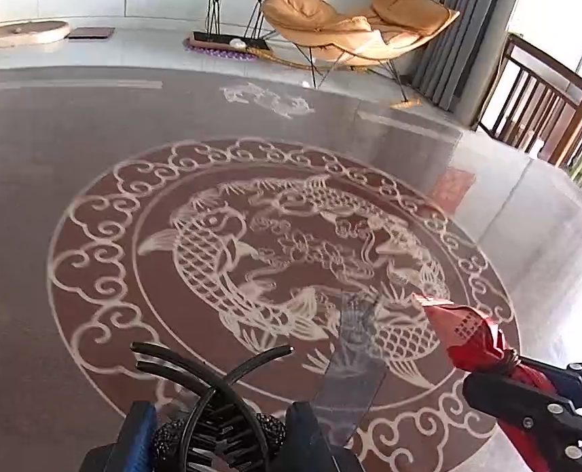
* **viewer distance to pixel (461, 248):** 36.5 centimetres
* **pixel (409, 47) or pixel (144, 188) in front:** pixel (144, 188)
* **depth of pixel (466, 48):** 215.3 centimetres
* **pixel (143, 388) depth value:** 18.4 centimetres
* **pixel (119, 11) observed depth:** 221.7 centimetres
* **estimated depth of pixel (162, 392):** 18.6 centimetres
* **Distance (pixel (466, 48), pixel (461, 248)):** 231.1 centimetres
